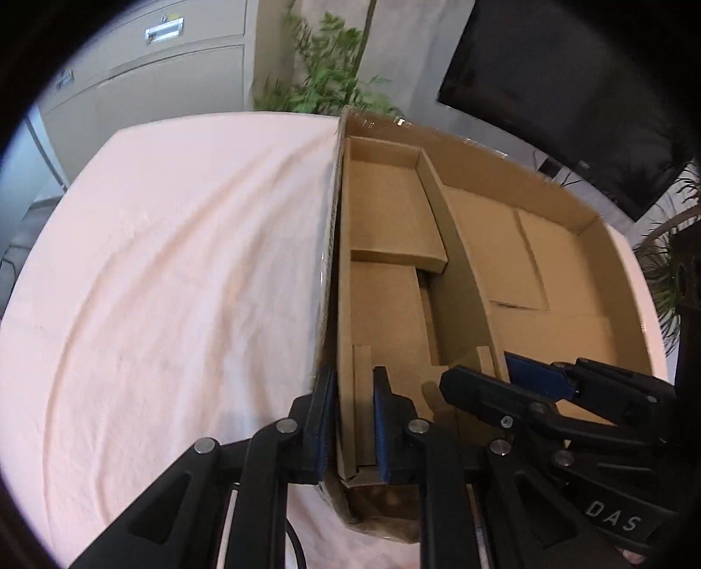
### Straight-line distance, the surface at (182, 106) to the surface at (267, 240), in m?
roughly 0.548 metres

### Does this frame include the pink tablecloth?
yes

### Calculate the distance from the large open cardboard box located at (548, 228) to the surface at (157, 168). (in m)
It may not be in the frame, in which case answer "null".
roughly 0.585 metres

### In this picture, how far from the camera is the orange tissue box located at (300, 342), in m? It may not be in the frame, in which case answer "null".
null

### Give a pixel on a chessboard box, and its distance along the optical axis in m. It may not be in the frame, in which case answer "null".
null

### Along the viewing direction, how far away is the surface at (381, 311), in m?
roughly 0.168 metres

